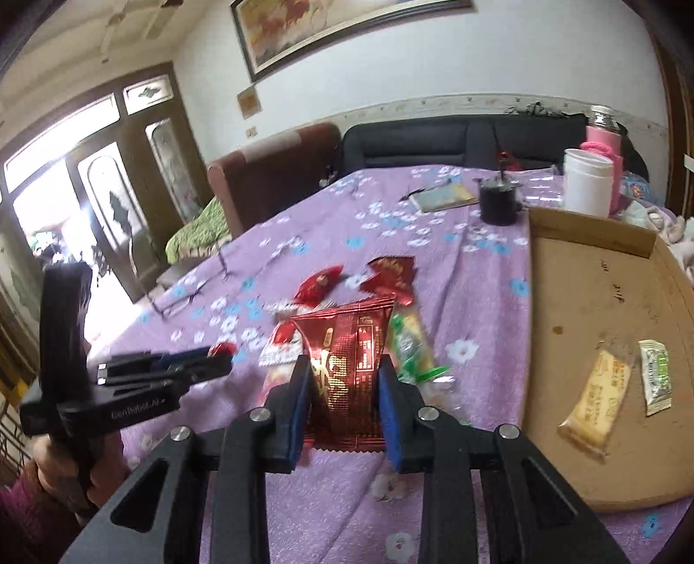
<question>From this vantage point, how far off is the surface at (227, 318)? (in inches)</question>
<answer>about 11.8 inches</answer>
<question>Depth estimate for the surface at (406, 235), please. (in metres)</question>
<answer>about 0.361 metres</answer>
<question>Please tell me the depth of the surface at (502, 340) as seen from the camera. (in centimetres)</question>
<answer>about 18.3 centimetres</answer>
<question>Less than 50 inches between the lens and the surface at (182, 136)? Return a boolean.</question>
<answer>false</answer>
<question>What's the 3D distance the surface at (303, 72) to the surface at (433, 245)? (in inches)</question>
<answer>about 81.3 inches</answer>
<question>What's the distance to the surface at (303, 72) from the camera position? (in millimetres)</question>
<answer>about 1591 millimetres</answer>
